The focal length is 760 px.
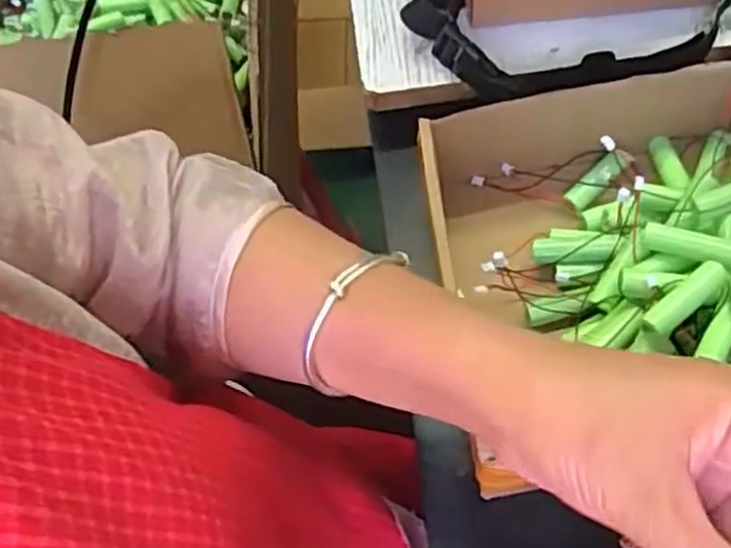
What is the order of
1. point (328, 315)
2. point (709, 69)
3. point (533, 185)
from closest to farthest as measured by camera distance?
1. point (328, 315)
2. point (709, 69)
3. point (533, 185)

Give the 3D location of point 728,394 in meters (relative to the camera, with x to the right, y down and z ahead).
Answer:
(0.112, 0.037, 0.225)

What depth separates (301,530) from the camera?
0.339m

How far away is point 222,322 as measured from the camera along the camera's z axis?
0.329 meters

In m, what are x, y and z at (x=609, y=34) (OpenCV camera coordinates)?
(0.153, -0.150, 0.460)

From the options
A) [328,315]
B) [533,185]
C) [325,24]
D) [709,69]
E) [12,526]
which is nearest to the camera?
[12,526]

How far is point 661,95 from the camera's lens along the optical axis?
42.0 centimetres

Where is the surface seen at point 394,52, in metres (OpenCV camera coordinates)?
(0.020, -0.138, 0.473)

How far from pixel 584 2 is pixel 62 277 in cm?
34.2

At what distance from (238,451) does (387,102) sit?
247 mm

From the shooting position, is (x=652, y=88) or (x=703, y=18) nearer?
(x=652, y=88)

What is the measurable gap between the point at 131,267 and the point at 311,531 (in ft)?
0.468

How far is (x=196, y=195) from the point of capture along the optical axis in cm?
33.7

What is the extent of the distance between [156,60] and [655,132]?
0.371m

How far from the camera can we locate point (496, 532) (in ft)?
1.220

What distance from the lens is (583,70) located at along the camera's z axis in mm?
430

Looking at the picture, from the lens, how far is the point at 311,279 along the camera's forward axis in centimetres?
31.6

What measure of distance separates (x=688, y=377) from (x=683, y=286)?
13.8 centimetres

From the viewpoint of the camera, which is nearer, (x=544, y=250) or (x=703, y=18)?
(x=544, y=250)

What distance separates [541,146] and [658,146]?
2.81 inches

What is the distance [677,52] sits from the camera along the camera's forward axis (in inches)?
16.95

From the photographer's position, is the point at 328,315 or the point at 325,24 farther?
the point at 325,24

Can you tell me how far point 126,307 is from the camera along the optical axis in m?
0.315
